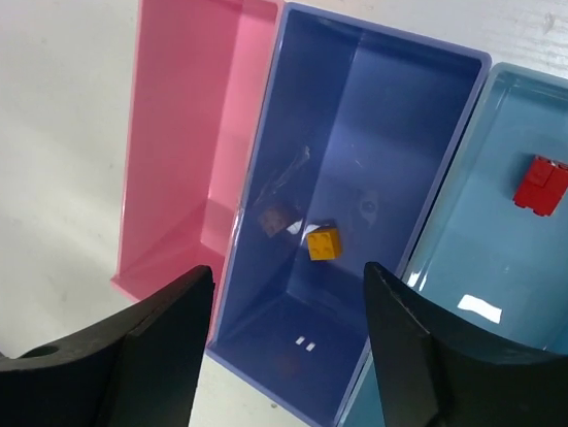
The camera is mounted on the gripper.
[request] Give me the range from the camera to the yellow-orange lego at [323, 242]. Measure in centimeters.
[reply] 23.0 centimeters
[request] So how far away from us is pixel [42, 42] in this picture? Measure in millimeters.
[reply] 338 millimeters
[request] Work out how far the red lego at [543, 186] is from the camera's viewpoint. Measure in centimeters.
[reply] 16.1 centimeters
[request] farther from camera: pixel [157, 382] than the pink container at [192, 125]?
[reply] no
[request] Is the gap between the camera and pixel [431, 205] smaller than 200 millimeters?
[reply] yes
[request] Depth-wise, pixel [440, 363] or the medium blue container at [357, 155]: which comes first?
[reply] pixel [440, 363]
